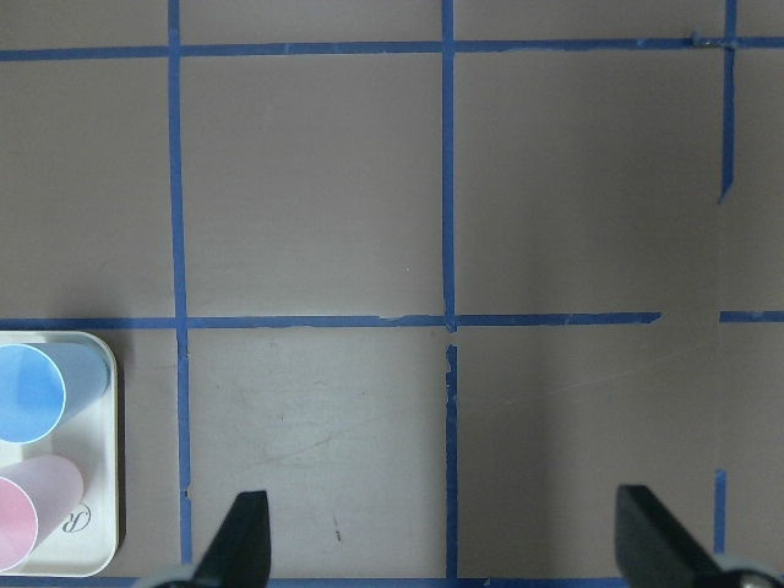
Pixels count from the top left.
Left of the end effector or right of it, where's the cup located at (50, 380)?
left

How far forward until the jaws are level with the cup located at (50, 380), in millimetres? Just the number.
297

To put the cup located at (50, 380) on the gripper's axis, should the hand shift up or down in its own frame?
down

